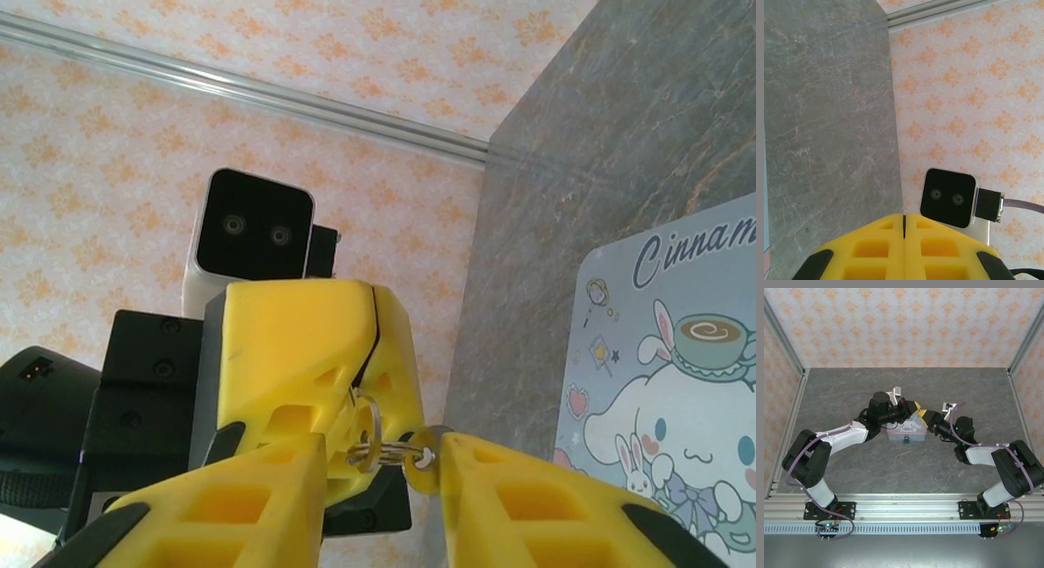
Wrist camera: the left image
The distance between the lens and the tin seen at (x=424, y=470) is 0.103m.
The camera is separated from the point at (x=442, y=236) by 0.810m.
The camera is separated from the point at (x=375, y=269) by 0.782m.
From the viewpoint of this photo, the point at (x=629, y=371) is 0.194m away.
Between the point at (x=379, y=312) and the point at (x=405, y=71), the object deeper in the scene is the point at (x=405, y=71).
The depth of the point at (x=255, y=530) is 0.058m.
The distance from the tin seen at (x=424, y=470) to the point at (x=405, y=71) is 0.678m.
